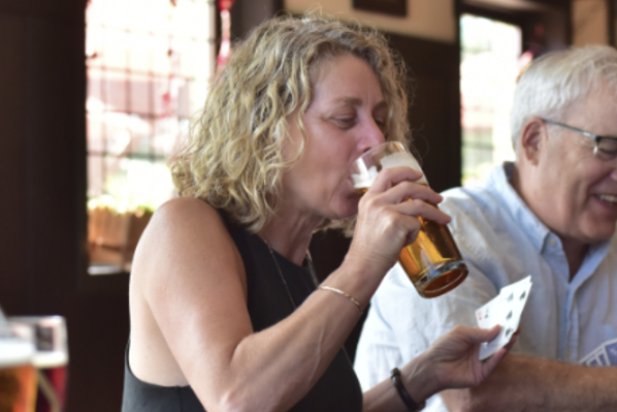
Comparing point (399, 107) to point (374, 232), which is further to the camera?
point (399, 107)

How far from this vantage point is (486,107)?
6.40m

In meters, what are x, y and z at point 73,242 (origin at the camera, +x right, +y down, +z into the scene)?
(-0.77, 0.12, 4.12)

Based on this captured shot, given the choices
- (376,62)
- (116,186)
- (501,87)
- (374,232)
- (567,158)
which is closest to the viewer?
(374,232)

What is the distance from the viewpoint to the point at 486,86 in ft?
21.0

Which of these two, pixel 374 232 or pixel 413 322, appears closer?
pixel 374 232

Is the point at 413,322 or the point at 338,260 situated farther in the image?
the point at 338,260

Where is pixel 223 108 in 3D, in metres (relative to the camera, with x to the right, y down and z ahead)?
(-0.13, -0.15, 1.98)

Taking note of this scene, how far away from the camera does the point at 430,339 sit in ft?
7.13

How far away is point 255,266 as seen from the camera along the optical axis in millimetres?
1835

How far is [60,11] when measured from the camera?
4130 millimetres

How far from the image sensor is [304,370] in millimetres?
1566

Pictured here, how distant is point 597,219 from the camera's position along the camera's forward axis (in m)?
2.44

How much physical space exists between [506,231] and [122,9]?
8.28 ft

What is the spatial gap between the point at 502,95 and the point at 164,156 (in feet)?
8.09

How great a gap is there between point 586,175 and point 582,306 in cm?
26

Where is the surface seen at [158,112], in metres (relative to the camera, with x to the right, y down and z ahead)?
(-0.56, -0.35, 4.68)

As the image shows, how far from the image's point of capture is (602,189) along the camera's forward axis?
2441 mm

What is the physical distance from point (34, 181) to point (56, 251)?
239 mm

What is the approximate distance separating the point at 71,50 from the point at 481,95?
2750mm

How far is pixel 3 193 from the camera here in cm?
394

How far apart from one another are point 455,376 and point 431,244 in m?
0.26

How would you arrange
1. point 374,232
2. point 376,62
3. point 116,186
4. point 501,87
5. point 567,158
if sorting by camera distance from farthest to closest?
point 501,87 > point 116,186 > point 567,158 > point 376,62 > point 374,232
